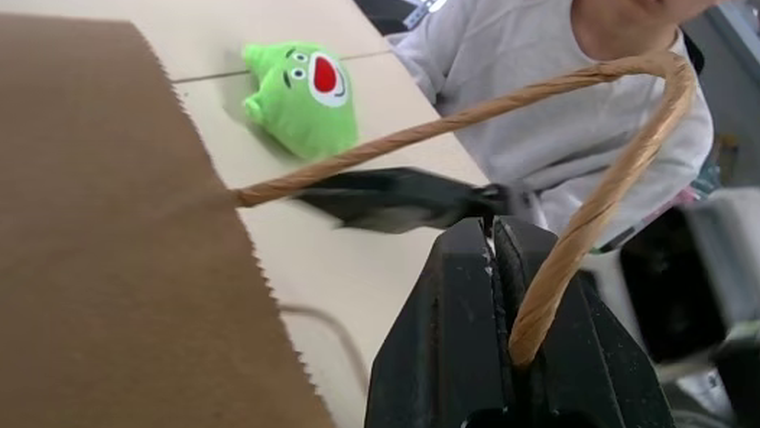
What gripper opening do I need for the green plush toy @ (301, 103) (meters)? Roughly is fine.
The real width of the green plush toy @ (301, 103) is roughly 0.08 m.
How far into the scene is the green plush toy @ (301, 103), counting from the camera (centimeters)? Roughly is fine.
The green plush toy @ (301, 103) sits 40 cm from the camera.
